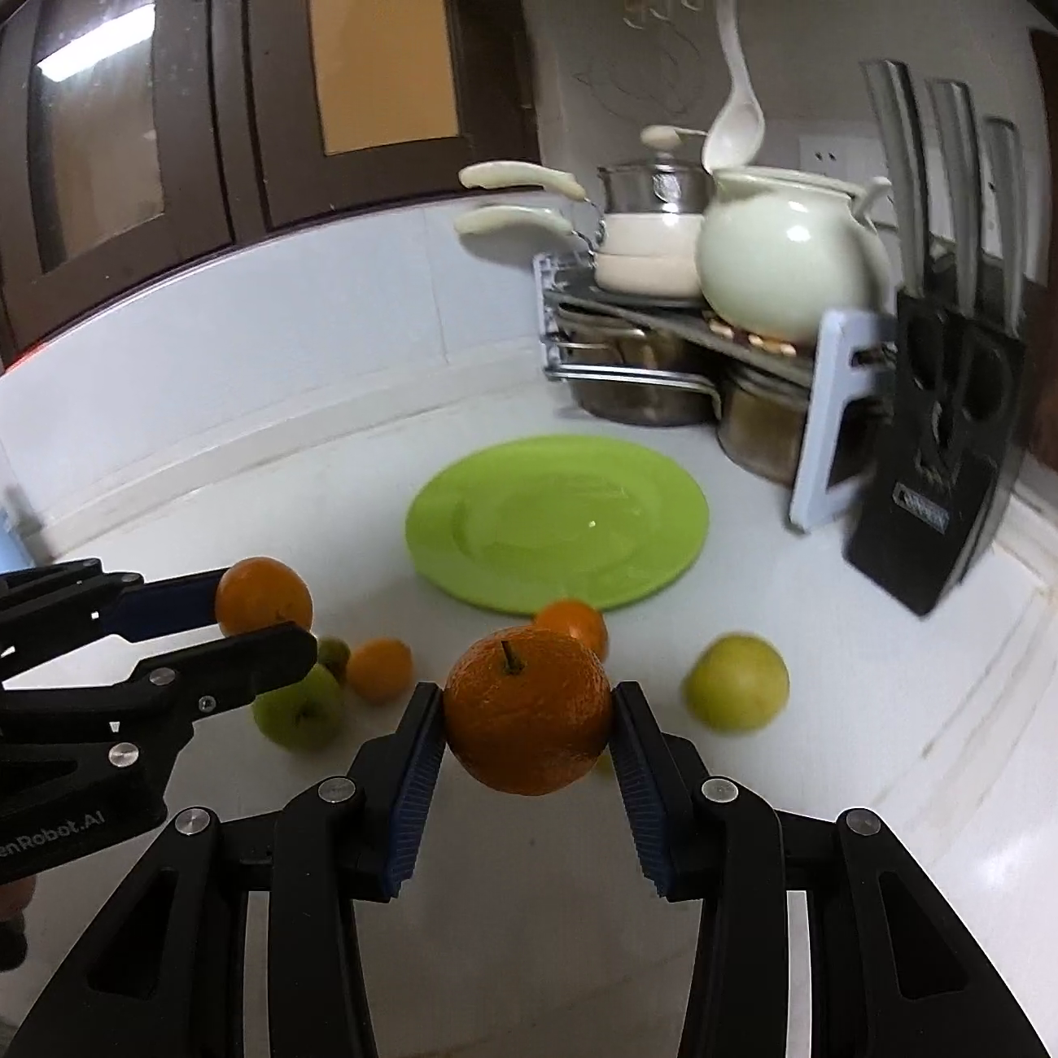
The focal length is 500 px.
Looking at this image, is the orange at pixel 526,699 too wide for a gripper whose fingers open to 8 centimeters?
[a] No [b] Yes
a
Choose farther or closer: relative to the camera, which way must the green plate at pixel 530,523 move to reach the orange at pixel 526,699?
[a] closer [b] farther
a
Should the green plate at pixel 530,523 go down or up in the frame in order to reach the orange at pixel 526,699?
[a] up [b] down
b
